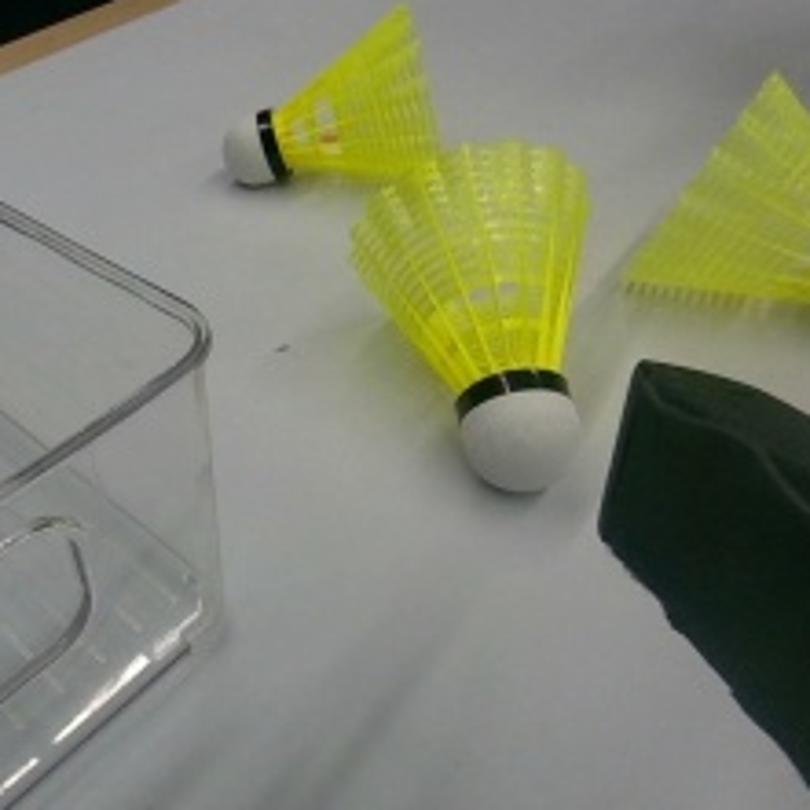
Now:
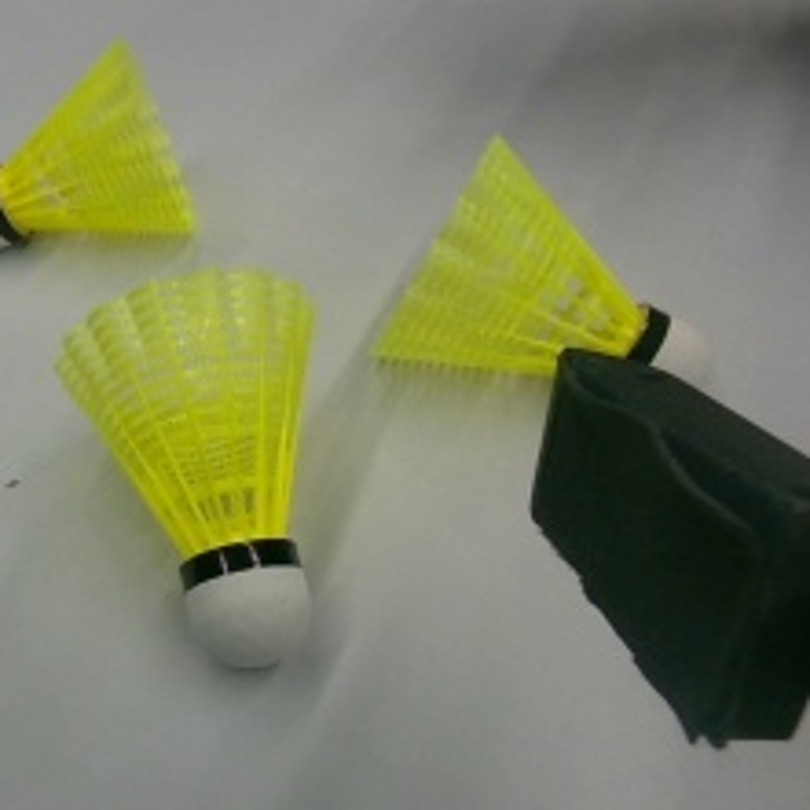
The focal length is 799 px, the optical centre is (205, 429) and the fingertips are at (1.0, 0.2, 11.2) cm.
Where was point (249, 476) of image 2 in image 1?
[534, 318]
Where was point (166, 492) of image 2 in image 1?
[455, 329]
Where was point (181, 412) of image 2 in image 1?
[477, 256]
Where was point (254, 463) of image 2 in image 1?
[539, 308]
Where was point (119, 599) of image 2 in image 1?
[388, 436]
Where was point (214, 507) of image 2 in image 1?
[500, 341]
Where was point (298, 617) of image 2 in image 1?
[573, 440]
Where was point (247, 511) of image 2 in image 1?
[530, 345]
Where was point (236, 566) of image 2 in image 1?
[518, 386]
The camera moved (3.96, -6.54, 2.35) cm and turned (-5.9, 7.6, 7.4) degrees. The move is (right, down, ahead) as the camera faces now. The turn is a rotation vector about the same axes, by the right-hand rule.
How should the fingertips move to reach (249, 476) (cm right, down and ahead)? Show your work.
In image 1: (534, 318)
Lens distortion: small
With the camera's turn undone = (534, 318) rotated by (5.9, -7.6, -7.4) degrees = (400, 205)
Disparity in y = 205 - 476 = -271 px
Pixels from centre = 205 - 429 = -224 px
Depth = (focal length · move down - pixels from centre · move ahead) / disparity = (799 · (-6.54) - (-224) · 2.35) / (-271) = (-5225.46 - (-526.4)) / (-271) = -4699.06 / (-271) = 17.3 cm
Right of the camera = (x - centre x) · depth / focal length = (249 - 205) · 17.3 / 799 = 1.0 cm
Down from the camera = (y - centre y) · depth / focal length = (476 - 429) · 17.3 / 799 = 1.0 cm
From the fingertips = (right, down, depth) - fingertips = (1.0, 1.0, 17.3) - (1.0, 0.2, 11.2) = (0.0, 0.8, 6.1) cm
Would the fingertips close on that exact spot? no
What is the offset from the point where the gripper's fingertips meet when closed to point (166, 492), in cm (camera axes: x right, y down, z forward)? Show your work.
In image 1: (455, 329)
Lens distortion: small
With the camera's turn undone = (455, 329) rotated by (5.9, -7.6, -7.4) degrees = (327, 224)
Disparity in y = 224 - 492 = -268 px
Pixels from centre = 224 - 429 = -205 px
Depth = (focal length · move down - pixels from centre · move ahead) / disparity = (799 · (-6.54) - (-205) · 2.35) / (-268) = (-5225.46 - (-481.75)) / (-268) = -4743.71 / (-268) = 17.7 cm
Right of the camera = (x - centre x) · depth / focal length = (166 - 205) · 17.7 / 799 = -0.9 cm
Down from the camera = (y - centre y) · depth / focal length = (492 - 429) · 17.7 / 799 = 1.4 cm
From the fingertips = (right, down, depth) - fingertips = (-0.9, 1.4, 17.7) - (1.0, 0.2, 11.2) = (-1.9, 1.2, 6.5) cm
Would the fingertips close on that exact spot? no
